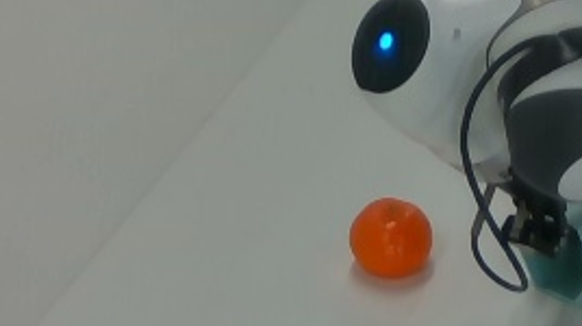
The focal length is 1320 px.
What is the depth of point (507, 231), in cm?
107.1
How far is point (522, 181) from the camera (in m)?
1.02
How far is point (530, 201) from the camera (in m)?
1.06
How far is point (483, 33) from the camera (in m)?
0.87
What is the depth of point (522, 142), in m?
0.84
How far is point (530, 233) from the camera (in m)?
1.06
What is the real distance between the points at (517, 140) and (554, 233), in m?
0.28
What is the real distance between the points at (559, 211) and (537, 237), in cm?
3.1
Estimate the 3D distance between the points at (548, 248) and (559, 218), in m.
0.03
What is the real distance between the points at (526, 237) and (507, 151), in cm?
12.4
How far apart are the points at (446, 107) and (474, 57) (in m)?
0.04
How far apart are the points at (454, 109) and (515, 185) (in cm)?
15.5
